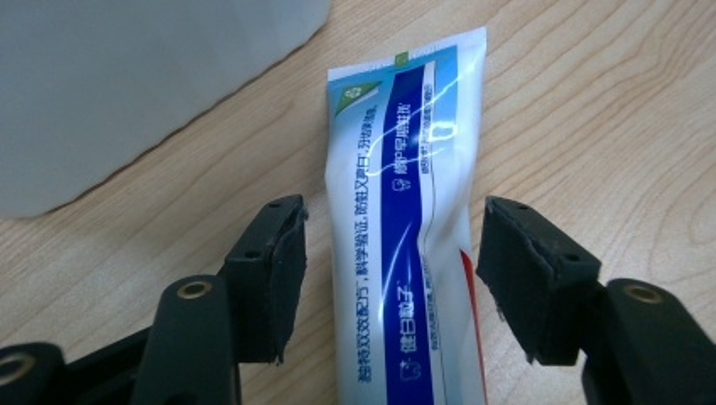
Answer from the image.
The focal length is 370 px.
| depth to the point at column 515, row 378 (m) | 0.116 |
| the box at column 127, row 83 distance to camera (m) | 0.100 |
| depth at the point at column 466, row 156 (m) | 0.109 |
| farther from camera (the point at column 659, row 297 vs the tube at column 397, row 127) | tube at column 397, row 127 |
| depth reading for the point at column 222, row 125 (m) | 0.135 |
| the point at column 395, row 110 distance from lens (m) | 0.114 |
